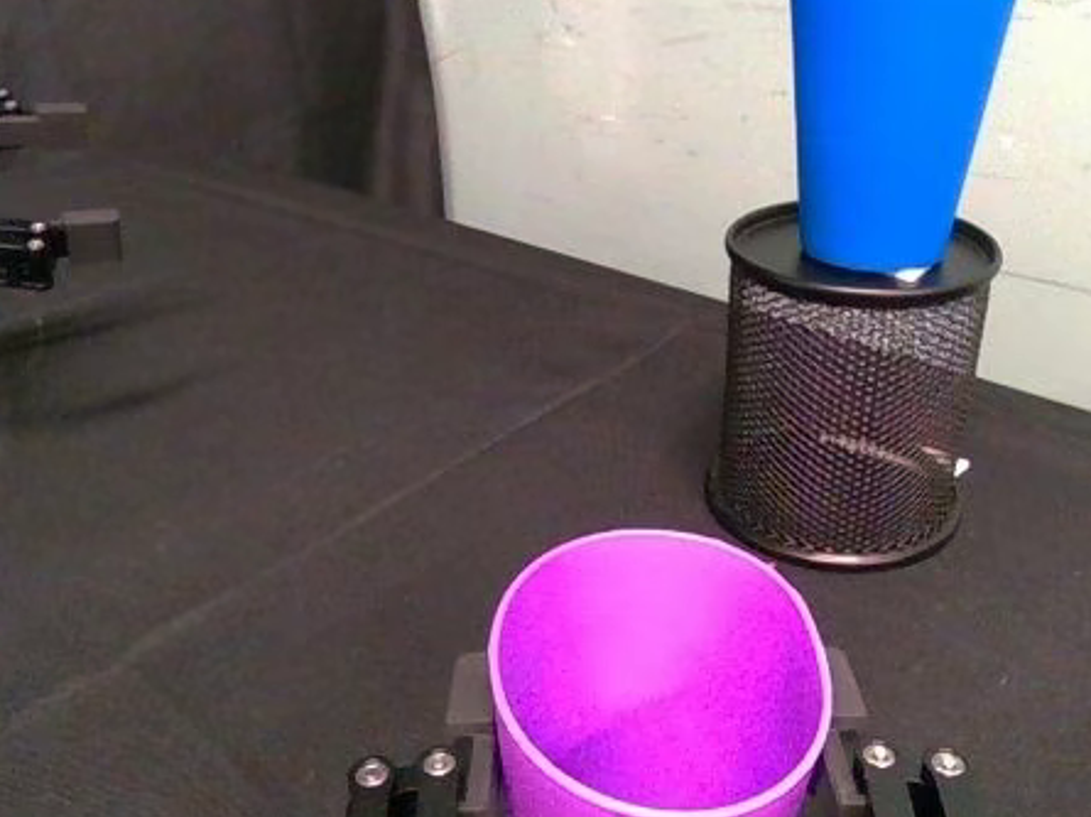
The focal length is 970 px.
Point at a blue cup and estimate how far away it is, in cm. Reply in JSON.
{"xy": [893, 42], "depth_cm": 25.2}
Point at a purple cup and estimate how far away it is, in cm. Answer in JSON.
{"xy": [660, 675], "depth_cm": 17.2}
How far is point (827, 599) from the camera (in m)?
0.30
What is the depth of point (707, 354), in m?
0.46
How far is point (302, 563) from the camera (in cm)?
32.1
